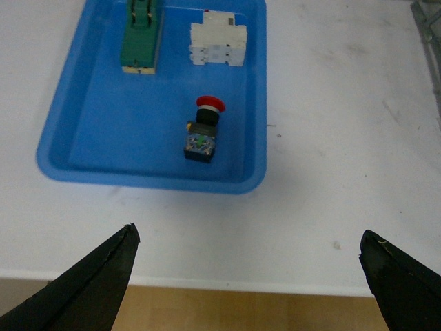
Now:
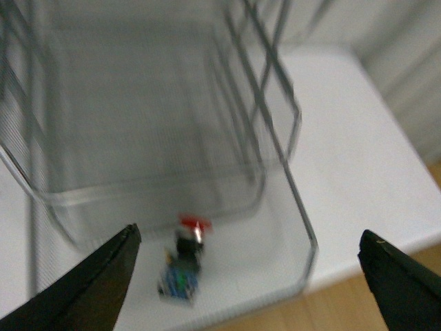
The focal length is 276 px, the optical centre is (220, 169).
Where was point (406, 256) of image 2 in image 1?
on the gripper
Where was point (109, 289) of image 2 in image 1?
on the gripper
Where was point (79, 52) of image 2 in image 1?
out of view
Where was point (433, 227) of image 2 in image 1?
out of view
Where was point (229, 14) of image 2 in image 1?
out of view
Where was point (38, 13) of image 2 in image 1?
out of view
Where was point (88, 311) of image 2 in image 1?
on the gripper
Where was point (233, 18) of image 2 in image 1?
out of view
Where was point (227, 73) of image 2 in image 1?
out of view
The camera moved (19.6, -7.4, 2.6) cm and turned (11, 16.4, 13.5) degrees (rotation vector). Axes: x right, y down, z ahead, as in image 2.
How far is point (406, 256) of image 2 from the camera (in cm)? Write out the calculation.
Match in image 1: it moves with the camera, so can't triangulate
Depth ≈ 8.2 cm
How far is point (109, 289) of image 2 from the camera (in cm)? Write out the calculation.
Match in image 1: it moves with the camera, so can't triangulate
Depth ≈ 7.9 cm
